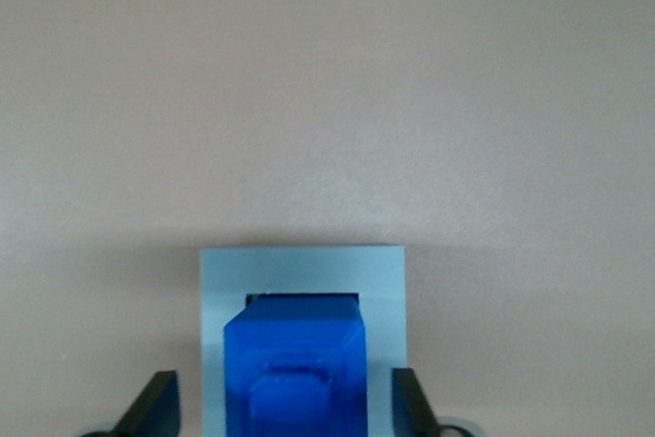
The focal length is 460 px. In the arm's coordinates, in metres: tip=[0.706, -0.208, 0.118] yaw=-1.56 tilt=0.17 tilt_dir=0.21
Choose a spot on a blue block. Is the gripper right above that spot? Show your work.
Blue block: pixel (294, 347)
Spot straight below the gripper: (288, 374)
Error right in the image ≈ 0.004 m
Error up in the image ≈ 0.012 m
Image right, in the arm's axes = (cos(yaw), sin(yaw)) = (cos(-1.56), sin(-1.56)) = (0.011, -1.000)
Image up, in the arm's axes = (-sin(yaw), cos(yaw)) = (1.000, 0.011)
Move = error right × image right + error up × image up = 0.004 × (0.011, -1.000) + 0.012 × (1.000, 0.011) = (0.012, -0.004) m
New position = tip + move = (0.706, -0.208) + (0.012, -0.004) = (0.718, -0.212) m
Length of the move = √(0.012² + (-0.004)²) = 0.013 m
Lined up (within 0.02 m)? 0.013 < 0.02, so yes
